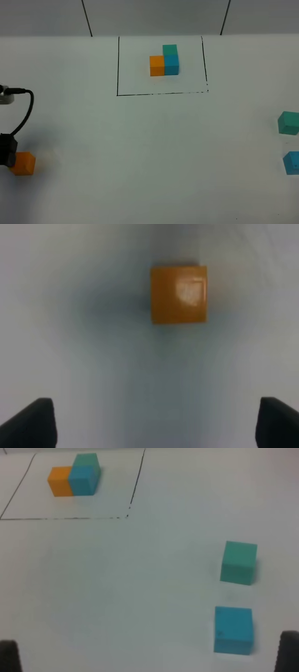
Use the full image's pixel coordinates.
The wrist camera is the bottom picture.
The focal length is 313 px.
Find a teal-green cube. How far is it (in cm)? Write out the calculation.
Position in the image: (238, 561)
Edge pixels: (236, 583), (241, 543)
Apparent size = √((241 − 236)² + (583 − 543)²) = 40 px
True size ≈ 5.2 cm
Depth = focal length × true size / apparent size = 313 × 5.2 / 40 = 40.7 cm
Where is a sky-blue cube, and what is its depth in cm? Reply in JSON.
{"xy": [234, 630], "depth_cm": 33.6}
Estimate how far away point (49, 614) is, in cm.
41.9
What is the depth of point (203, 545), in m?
0.463
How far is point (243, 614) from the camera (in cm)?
34.5
